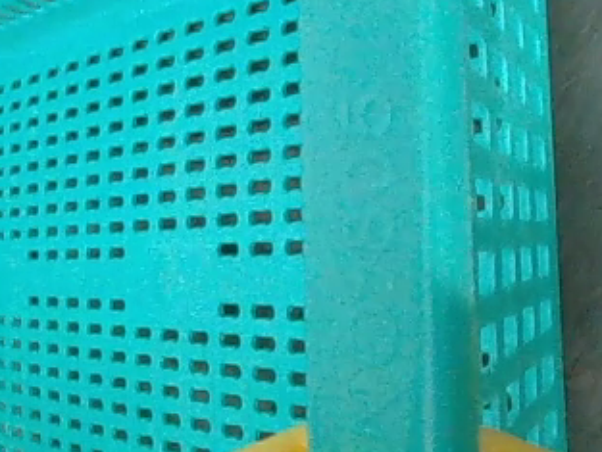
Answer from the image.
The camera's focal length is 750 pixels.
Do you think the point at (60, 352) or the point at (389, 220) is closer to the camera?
The point at (389, 220), by the look of it.
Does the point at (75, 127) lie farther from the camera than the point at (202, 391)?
Yep
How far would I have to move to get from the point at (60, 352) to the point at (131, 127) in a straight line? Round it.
The distance is about 4 inches.
